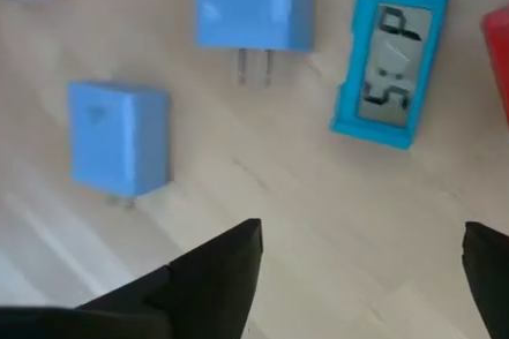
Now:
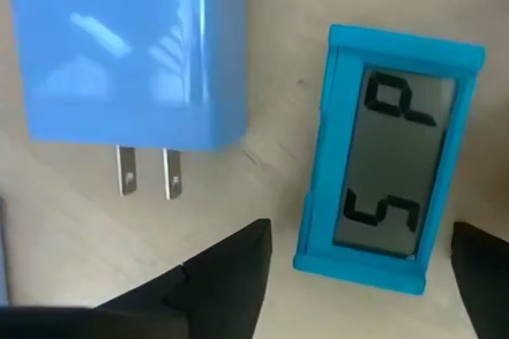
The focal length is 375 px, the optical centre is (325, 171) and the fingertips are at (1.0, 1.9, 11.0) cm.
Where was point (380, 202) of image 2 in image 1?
[385, 90]
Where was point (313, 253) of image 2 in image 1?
[343, 121]
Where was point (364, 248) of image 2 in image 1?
[375, 121]
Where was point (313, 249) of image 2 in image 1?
[343, 119]
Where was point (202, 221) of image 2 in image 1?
[281, 108]
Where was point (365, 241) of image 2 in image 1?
[376, 117]
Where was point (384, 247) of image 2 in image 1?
[388, 121]
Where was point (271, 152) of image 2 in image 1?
[329, 66]
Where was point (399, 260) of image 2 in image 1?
[397, 128]
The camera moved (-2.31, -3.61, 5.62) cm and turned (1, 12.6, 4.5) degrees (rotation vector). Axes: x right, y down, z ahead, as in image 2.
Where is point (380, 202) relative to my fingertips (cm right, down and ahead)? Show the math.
In image 1: (385, 90)
Lens distortion: small
With the camera's turn undone = (385, 90) rotated by (-1, -12.6, -4.5) degrees = (296, 96)
Parallax in y = 96 - 202 = -106 px
Pixels from centre = 96 - 171 = -75 px
Depth = (focal length * move down - pixels from centre * move ahead) / parallax = (375 * (-3.61) - (-75) * 5.62) / (-106) = (-1353.75 - (-421.5)) / (-106) = -932.25 / (-106) = 8.8 cm
Right of the camera = (x - centre x) * depth / focal length = (380 - 325) * 8.8 / 375 = 1.3 cm
Down from the camera = (y - centre y) * depth / focal length = (202 - 171) * 8.8 / 375 = 0.7 cm
From the fingertips = (right, down, depth) - fingertips = (1.3, 0.7, 8.8) - (1.0, 1.9, 11.0) = (0.3, -1.2, -2.2) cm
Between the fingers? no
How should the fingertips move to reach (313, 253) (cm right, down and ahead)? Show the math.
In image 1: (343, 121)
Lens distortion: small
With the camera's turn undone = (343, 121) rotated by (-1, -12.6, -4.5) degrees = (256, 129)
Parallax in y = 129 - 253 = -124 px
Pixels from centre = 129 - 171 = -42 px
Depth = (focal length * move down - pixels from centre * move ahead) / parallax = (375 * (-3.61) - (-42) * 5.62) / (-124) = (-1353.75 - (-236.04)) / (-124) = -1117.71 / (-124) = 9.0 cm
Right of the camera = (x - centre x) * depth / focal length = (313 - 325) * 9.0 / 375 = -0.3 cm
Down from the camera = (y - centre y) * depth / focal length = (253 - 171) * 9.0 / 375 = 2.0 cm
From the fingertips = (right, down, depth) - fingertips = (-0.3, 2.0, 9.0) - (1.0, 1.9, 11.0) = (-1.3, 0.1, -2.0) cm
Between the fingers? yes
